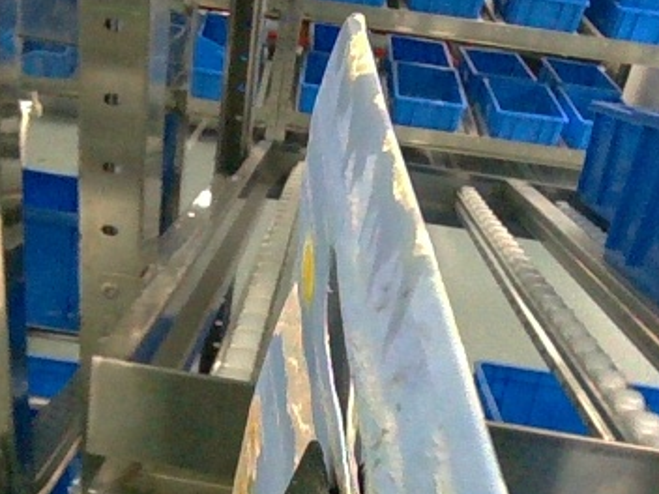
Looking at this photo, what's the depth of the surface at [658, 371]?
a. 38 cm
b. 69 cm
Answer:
b. 69 cm
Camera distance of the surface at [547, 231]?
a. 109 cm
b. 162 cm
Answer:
a. 109 cm
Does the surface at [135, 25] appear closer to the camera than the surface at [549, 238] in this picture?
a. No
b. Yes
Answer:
b. Yes
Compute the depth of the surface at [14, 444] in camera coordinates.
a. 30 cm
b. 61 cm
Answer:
b. 61 cm
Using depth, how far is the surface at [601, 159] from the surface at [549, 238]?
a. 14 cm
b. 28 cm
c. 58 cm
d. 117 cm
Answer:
a. 14 cm
